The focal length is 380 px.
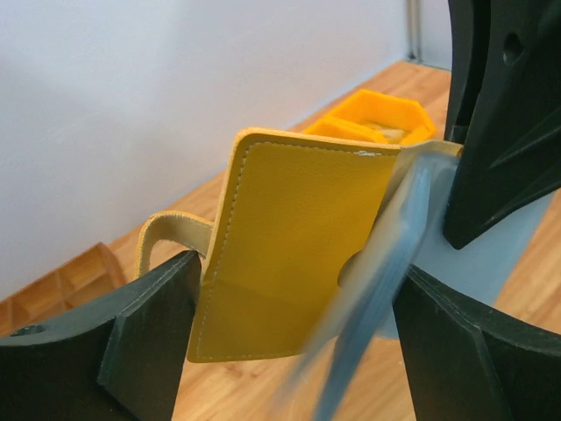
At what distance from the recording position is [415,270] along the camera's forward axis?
0.123 m

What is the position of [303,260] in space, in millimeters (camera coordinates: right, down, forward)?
(8, 17, 131)

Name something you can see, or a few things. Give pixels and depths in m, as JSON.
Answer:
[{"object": "grey-blue credit card", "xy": [387, 289], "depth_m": 0.122}, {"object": "holder", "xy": [299, 237], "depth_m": 0.126}]

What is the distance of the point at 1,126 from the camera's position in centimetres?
60.6

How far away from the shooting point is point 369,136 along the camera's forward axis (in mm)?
664

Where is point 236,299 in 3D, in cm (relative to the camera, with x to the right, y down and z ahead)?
(-1.5, 3.0, 13.0)

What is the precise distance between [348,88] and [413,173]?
0.899 m

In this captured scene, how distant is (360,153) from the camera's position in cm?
11.7

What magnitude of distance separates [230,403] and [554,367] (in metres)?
0.495

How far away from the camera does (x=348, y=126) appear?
27.72 inches

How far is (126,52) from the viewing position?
659 millimetres

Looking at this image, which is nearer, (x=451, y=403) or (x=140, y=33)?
(x=451, y=403)

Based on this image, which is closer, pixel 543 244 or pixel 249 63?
pixel 543 244

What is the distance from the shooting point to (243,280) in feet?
0.418

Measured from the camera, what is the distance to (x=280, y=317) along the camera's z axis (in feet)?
0.456

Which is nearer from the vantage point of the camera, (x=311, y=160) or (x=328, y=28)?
(x=311, y=160)

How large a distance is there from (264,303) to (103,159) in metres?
0.671

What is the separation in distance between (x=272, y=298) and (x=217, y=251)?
0.094ft
